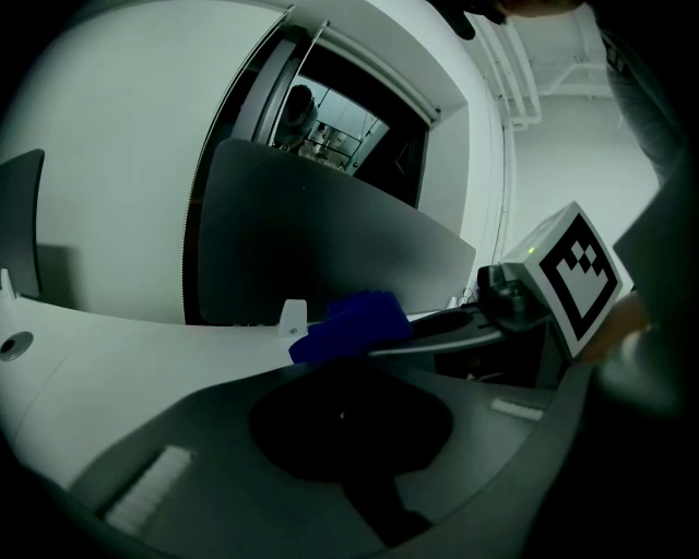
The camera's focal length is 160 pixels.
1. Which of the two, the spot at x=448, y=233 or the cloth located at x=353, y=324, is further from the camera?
spot at x=448, y=233
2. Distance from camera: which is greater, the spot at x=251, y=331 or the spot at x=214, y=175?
spot at x=251, y=331
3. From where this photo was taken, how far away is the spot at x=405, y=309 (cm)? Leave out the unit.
39.5
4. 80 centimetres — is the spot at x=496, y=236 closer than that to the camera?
no
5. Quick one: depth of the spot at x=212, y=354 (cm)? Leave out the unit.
15.6
